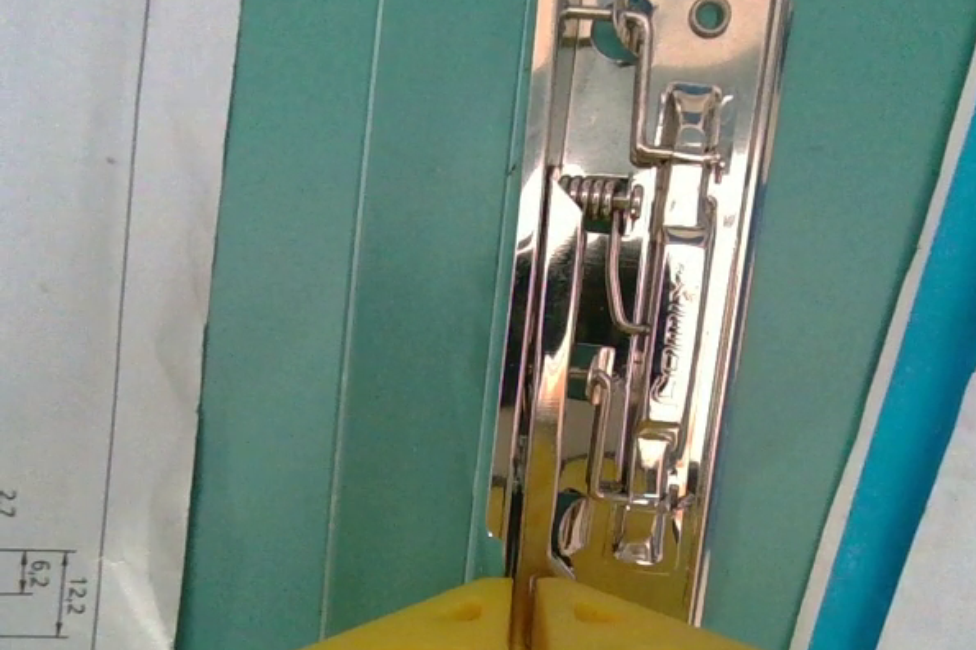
> Seen in the photo, is the blue strip at <952, 314> positioned left or right of the metal clip at <648, 314>?
right
> Does pushing the gripper 10 mm ahead make its fingertips overshoot the blue strip at <952, 314>? True or false?
false
